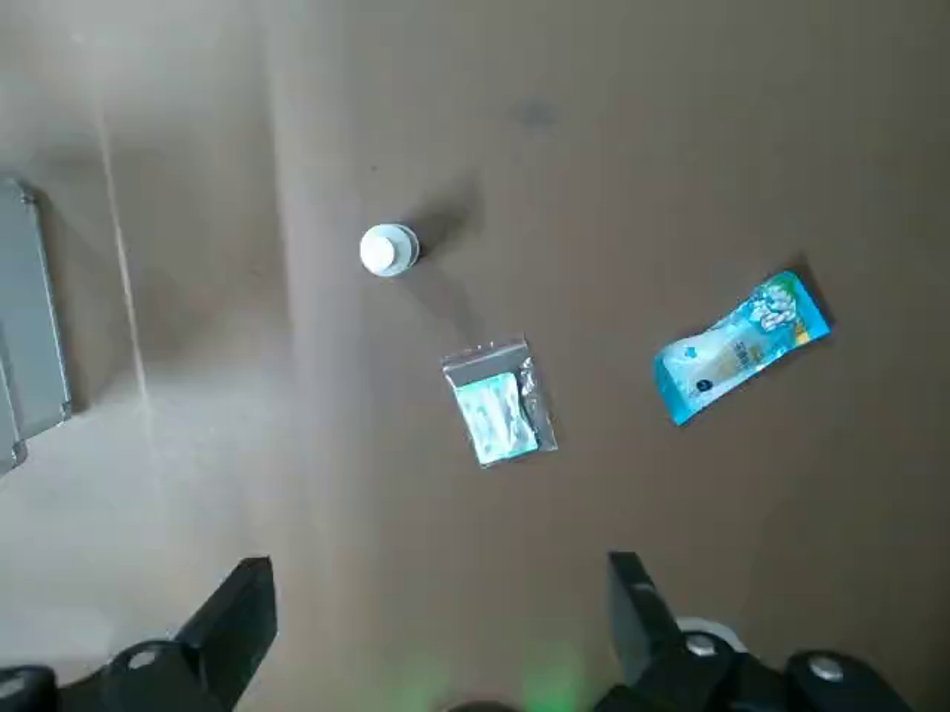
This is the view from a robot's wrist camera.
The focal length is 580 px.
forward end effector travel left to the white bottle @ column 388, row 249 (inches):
13
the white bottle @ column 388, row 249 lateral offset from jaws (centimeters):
left by 7
